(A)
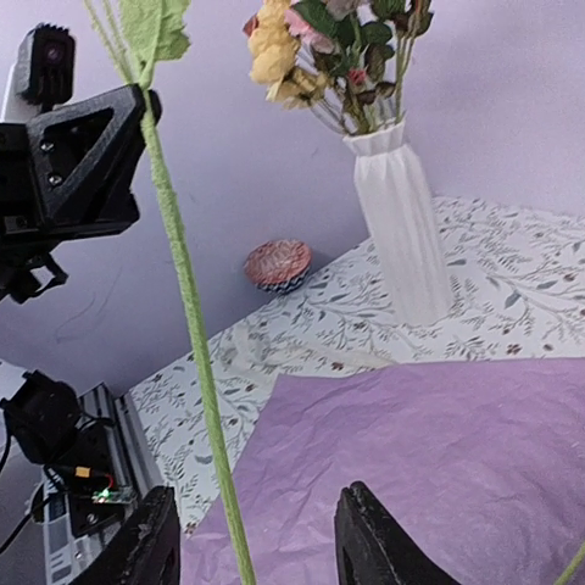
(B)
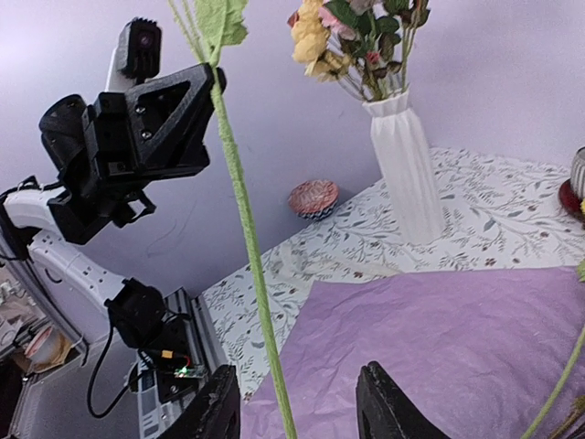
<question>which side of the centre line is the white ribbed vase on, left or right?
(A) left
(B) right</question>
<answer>(B)</answer>
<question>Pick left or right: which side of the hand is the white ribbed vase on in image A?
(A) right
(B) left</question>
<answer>(A)</answer>
